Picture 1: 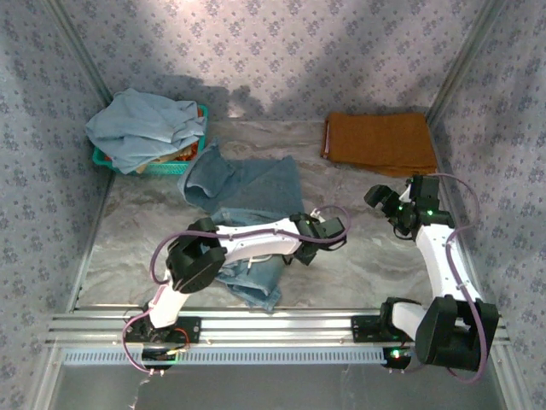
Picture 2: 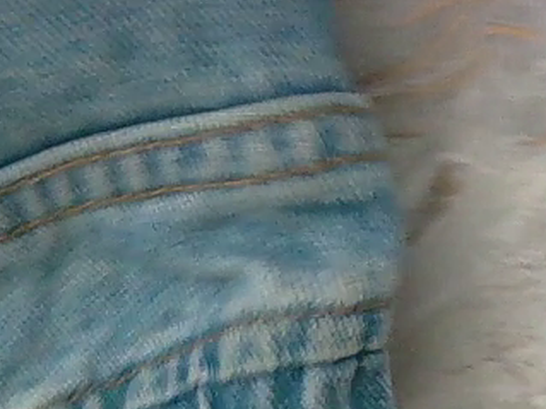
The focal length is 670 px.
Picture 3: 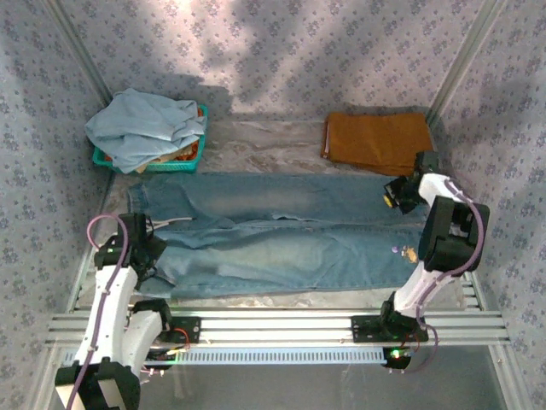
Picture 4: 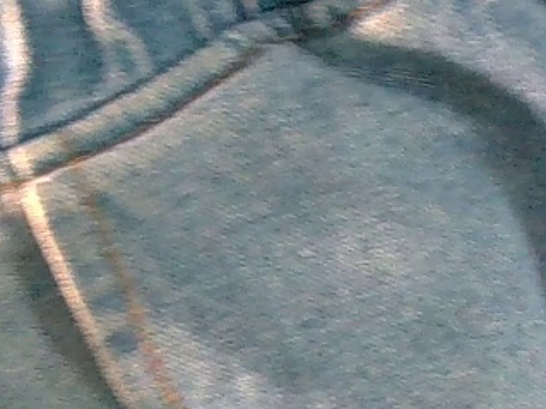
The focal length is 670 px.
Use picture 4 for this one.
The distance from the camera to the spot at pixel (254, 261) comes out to 14.7 cm.
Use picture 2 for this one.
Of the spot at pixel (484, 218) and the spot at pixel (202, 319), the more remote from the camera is the spot at pixel (484, 218).
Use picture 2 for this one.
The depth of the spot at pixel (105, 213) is 11.0 cm.
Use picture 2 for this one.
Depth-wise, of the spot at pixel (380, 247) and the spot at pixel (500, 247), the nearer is the spot at pixel (380, 247).
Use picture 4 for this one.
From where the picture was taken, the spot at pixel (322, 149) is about 14.9 cm away.
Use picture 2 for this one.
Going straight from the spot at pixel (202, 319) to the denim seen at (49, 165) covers 3.5 cm.
